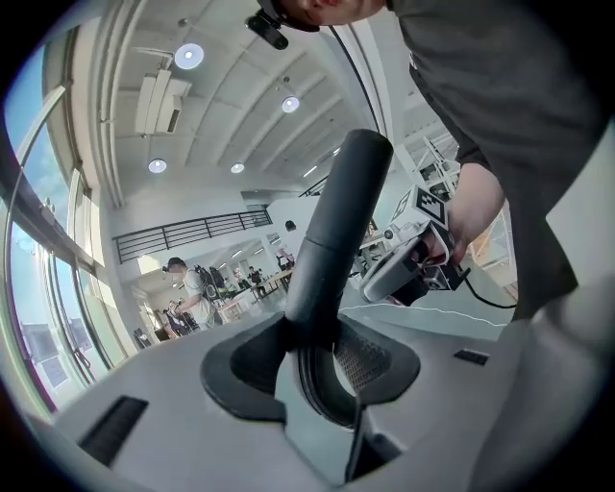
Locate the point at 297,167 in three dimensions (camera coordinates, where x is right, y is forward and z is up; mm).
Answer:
(-739, 8897, 4983)

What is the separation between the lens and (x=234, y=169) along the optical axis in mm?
5162

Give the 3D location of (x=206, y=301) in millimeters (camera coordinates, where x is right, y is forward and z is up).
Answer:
(-1226, 1448, -701)

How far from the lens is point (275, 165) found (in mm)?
7886

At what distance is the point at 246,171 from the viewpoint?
23.482ft

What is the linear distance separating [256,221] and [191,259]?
3.346 metres

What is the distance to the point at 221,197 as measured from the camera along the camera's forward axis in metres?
5.661

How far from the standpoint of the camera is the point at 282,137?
609.5cm

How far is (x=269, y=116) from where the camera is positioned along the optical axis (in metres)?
4.710

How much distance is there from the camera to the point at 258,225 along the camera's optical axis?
6715 mm

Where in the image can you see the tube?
(336,231)

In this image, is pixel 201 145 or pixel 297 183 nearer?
pixel 201 145

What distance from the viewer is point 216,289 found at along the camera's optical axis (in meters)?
1.522

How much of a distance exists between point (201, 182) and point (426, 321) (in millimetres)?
7737

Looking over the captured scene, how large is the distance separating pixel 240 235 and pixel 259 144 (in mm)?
4462

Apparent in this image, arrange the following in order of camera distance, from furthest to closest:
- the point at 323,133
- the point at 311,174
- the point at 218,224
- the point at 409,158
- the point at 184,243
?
the point at 311,174 > the point at 323,133 > the point at 218,224 > the point at 184,243 > the point at 409,158

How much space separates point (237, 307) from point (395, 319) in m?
5.389
